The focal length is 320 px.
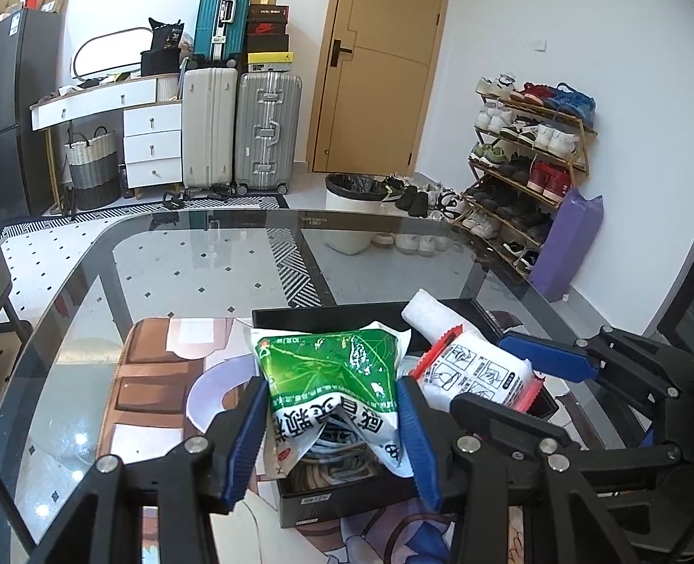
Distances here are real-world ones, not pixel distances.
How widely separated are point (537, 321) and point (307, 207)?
1.524 meters

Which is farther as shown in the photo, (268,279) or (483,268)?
(483,268)

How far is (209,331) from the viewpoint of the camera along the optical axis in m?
0.264

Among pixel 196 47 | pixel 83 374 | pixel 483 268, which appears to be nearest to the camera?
pixel 83 374

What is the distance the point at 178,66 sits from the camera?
1.263 meters

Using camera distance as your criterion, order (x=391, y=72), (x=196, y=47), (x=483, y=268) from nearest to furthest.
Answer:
(x=483, y=268) < (x=196, y=47) < (x=391, y=72)

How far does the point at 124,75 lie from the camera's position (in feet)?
3.653

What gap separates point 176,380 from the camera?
214 mm

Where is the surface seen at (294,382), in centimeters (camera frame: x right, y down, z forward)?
(-1.9, 3.7, 11.0)

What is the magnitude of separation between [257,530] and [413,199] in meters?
1.989

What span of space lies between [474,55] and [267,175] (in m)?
1.758

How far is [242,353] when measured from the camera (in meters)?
0.252

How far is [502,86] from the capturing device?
132.7 cm

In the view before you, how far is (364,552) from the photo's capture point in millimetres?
135

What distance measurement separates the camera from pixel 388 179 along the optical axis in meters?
2.103

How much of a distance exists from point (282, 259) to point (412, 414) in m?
0.332

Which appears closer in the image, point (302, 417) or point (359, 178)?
point (302, 417)

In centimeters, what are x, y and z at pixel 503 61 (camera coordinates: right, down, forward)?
(104.9, -148.1, 152.8)

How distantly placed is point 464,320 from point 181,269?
314 millimetres

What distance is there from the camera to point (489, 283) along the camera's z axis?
1.480ft

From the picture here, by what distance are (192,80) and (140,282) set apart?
1.556 metres

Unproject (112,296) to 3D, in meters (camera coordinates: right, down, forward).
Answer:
(-0.258, 0.012, 0.277)

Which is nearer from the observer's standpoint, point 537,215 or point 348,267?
point 348,267
